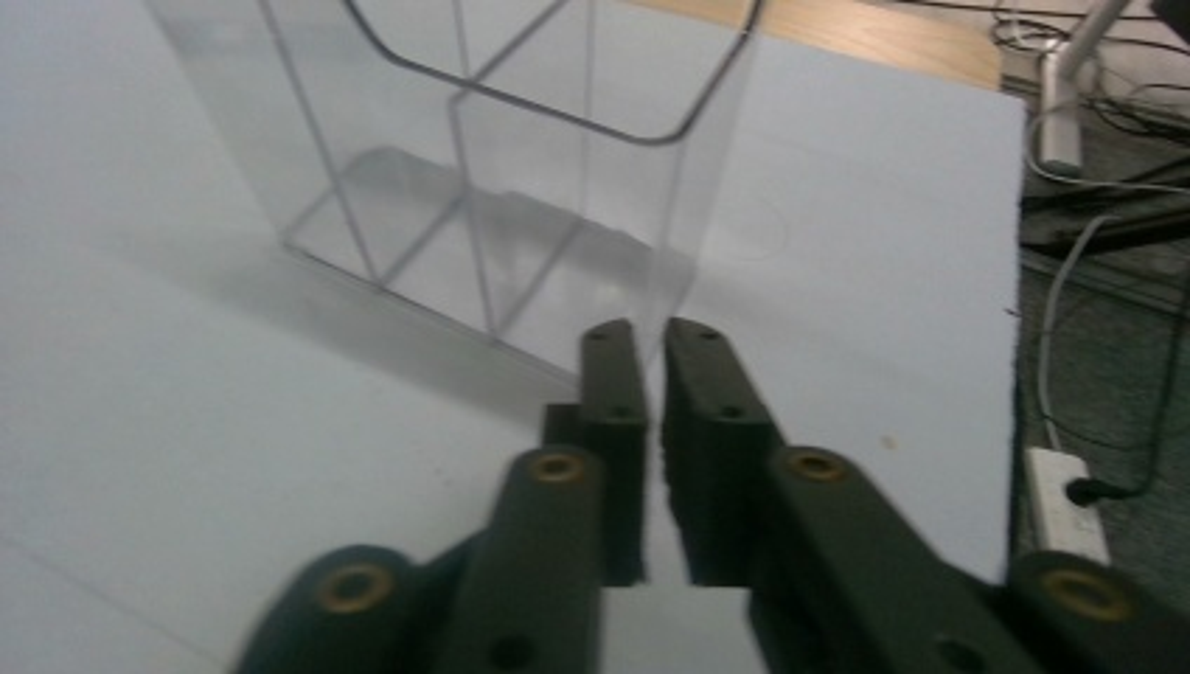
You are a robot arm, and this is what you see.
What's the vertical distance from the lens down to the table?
15.0 cm.
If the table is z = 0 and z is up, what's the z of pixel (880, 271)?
0.0 cm.
